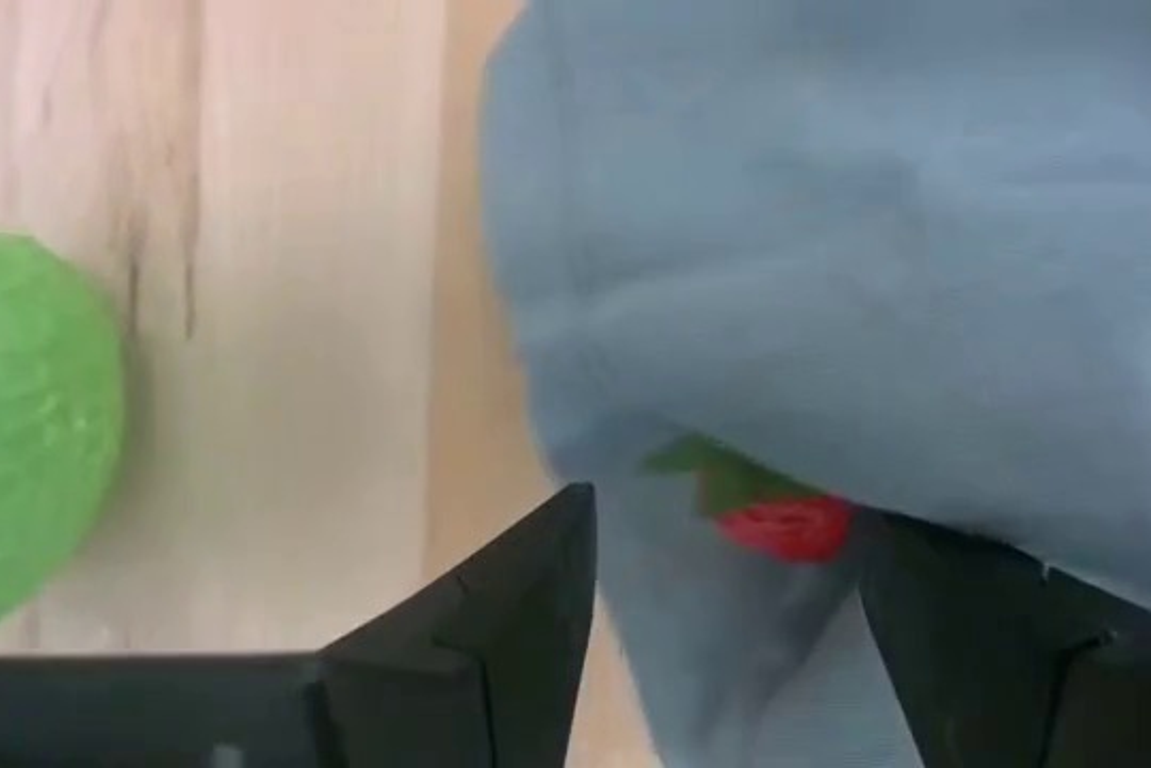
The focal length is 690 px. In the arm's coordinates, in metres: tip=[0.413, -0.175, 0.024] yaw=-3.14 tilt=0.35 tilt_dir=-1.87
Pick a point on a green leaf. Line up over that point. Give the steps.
Green leaf: at (721, 470)
Going straight down, the gripper lands at: (713, 494)
Offset right in the image ≈ 0.001 m
Offset up in the image ≈ 0.004 m
Image right, in the arm's axes = (cos(yaw), sin(yaw)) = (cos(-3.14), sin(-3.14)) = (-1.000, -0.002)
Image up, in the arm's axes = (-sin(yaw), cos(yaw)) = (0.002, -1.000)
Move = offset right · image right + offset up · image up = 0.001 · (-1.000, -0.002) + 0.004 · (0.002, -1.000) = (-0.001, -0.004) m
New position = tip + move = (0.413, -0.175) + (-0.001, -0.004) = (0.412, -0.179) m
Length of the move = √((-0.001)² + (-0.004)²) = 0.004 m
Lined up to begin with (within 0.02 m)? 0.004 < 0.02, so yes
